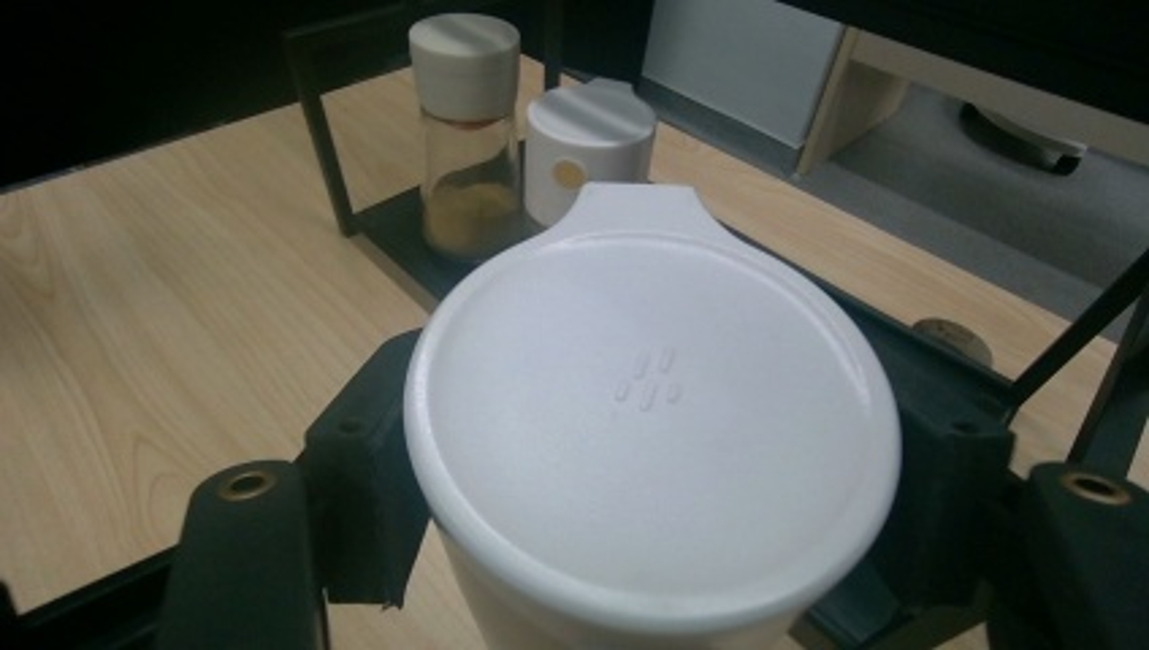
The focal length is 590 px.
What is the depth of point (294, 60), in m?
0.383
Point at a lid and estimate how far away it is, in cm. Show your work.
Location: (654, 407)
Endpoints: (405, 417), (898, 417)
Size in the image = 898 - 405 = 493 px
True size: about 6.3 cm
Depth = focal length * true size / size in the image = 590 * 6.3 / 493 = 7.5 cm
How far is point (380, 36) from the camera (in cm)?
40.4
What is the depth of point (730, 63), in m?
1.722
